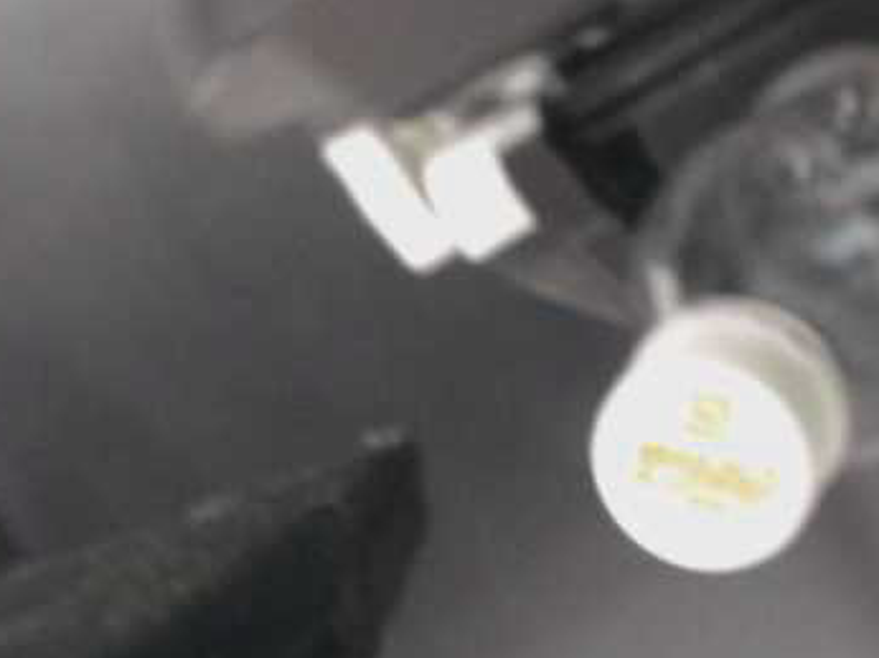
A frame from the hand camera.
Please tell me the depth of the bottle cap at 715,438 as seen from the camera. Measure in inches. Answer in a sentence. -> Along the camera's viewing axis, the bottle cap at 715,438 is 8.5 inches out.
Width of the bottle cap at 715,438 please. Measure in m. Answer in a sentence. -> From the image, the width of the bottle cap at 715,438 is estimated at 0.031 meters.
